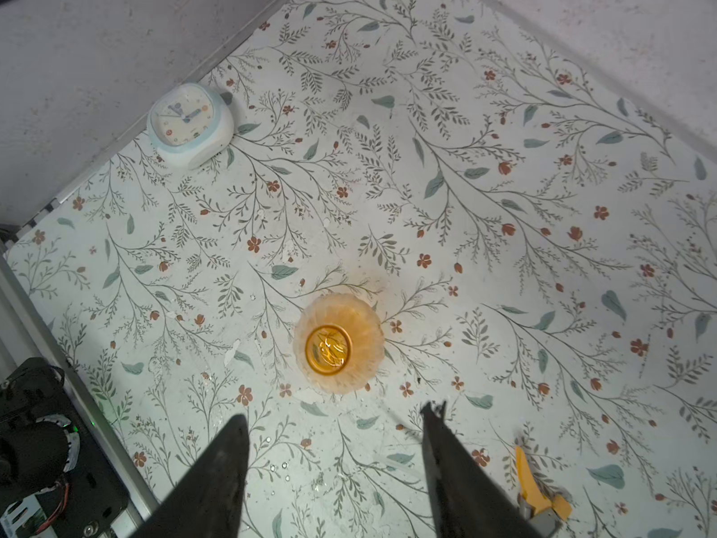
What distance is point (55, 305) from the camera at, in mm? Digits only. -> 347
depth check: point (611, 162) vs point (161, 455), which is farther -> point (611, 162)
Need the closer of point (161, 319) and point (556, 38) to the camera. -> point (161, 319)
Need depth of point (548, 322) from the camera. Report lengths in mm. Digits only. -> 351
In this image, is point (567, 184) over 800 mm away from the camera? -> no
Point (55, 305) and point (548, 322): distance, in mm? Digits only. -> 587
